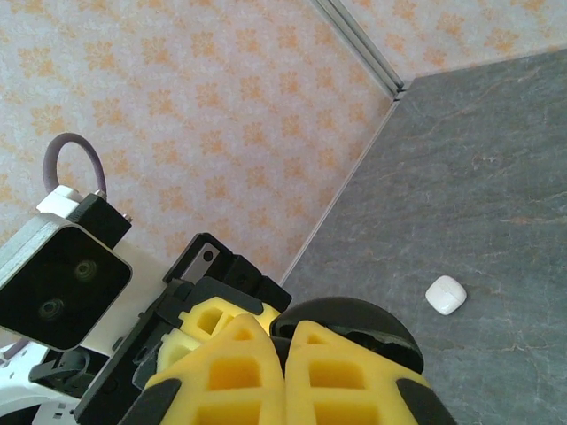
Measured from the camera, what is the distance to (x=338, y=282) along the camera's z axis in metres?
0.630

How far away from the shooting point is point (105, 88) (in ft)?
2.019

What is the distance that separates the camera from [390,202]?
2.127 ft

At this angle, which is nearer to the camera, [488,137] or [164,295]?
[164,295]

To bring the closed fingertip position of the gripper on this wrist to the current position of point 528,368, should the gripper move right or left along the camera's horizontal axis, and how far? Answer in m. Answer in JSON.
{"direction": "right", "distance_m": 0.251}

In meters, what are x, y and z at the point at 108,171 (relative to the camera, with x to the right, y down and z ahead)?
(-0.332, -0.071, 0.641)

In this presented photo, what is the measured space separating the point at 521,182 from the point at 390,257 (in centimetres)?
21.7

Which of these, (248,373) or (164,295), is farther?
(164,295)

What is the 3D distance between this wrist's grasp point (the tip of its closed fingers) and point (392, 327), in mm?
32

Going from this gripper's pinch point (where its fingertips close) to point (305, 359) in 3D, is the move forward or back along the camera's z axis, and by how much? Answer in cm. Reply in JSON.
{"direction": "back", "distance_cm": 2.3}

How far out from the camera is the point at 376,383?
2.44 inches

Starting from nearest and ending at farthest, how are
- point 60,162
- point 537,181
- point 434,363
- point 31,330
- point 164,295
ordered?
point 31,330
point 164,295
point 434,363
point 537,181
point 60,162

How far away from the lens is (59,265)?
130mm

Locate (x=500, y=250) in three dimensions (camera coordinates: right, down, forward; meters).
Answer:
(0.277, 0.053, 0.446)

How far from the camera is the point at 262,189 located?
79.1cm

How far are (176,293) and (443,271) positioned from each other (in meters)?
0.431

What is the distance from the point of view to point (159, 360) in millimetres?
138

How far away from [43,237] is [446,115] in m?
0.695

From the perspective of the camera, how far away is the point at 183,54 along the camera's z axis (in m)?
0.664

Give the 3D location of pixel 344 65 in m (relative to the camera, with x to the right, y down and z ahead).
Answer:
(0.137, -0.347, 0.827)

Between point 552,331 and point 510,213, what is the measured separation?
161mm

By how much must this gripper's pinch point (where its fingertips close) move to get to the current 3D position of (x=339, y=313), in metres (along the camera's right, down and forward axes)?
(0.016, -0.003, 0.013)

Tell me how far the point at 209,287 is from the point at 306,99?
711 millimetres

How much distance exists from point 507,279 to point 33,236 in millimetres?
473

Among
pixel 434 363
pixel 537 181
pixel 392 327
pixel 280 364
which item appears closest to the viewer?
pixel 280 364

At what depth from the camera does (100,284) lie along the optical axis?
5.66 inches

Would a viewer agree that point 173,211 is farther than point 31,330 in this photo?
Yes
